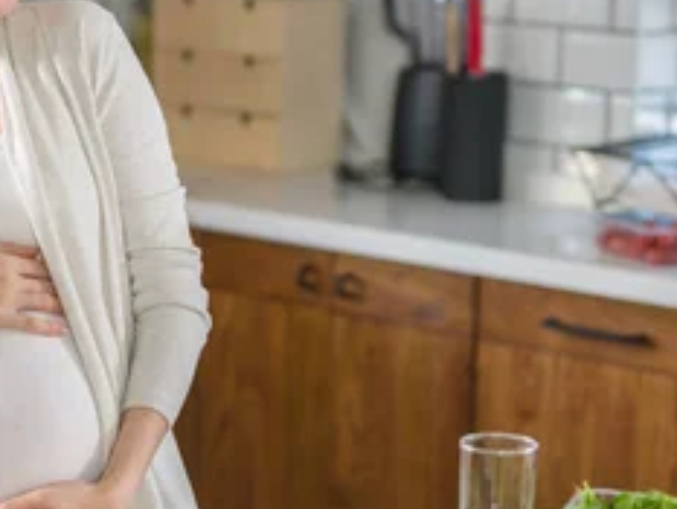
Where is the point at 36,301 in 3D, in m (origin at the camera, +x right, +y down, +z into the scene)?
(-0.36, 0.06, 2.67)

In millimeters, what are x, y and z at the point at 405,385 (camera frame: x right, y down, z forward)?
(122, 240, 4144)

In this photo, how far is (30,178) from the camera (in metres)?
2.66

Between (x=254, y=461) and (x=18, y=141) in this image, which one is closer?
(x=18, y=141)

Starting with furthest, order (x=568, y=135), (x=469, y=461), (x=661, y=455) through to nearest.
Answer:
(x=568, y=135), (x=661, y=455), (x=469, y=461)

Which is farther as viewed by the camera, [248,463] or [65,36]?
[248,463]

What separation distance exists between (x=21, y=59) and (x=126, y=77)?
0.43ft

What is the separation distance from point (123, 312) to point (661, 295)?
4.20 ft

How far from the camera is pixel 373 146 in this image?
485cm

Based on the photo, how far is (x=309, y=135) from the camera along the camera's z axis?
187 inches

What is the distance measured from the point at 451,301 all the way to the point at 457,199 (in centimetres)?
47

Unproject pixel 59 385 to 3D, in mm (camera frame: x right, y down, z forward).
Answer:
(-334, 157, 2691)

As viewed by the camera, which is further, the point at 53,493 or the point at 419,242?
the point at 419,242

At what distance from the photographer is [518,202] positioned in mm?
4545

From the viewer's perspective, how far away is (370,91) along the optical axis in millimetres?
4844

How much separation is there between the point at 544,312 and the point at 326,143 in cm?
102

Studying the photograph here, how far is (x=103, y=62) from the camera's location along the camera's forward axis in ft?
8.98

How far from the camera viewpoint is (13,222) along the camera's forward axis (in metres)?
2.68

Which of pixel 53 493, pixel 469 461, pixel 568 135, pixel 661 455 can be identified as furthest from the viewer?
pixel 568 135

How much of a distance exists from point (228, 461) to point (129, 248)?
171cm

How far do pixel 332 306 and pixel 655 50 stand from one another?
0.83 m

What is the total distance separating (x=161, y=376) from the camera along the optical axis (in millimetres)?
2729

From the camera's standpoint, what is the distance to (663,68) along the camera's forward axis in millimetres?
4456
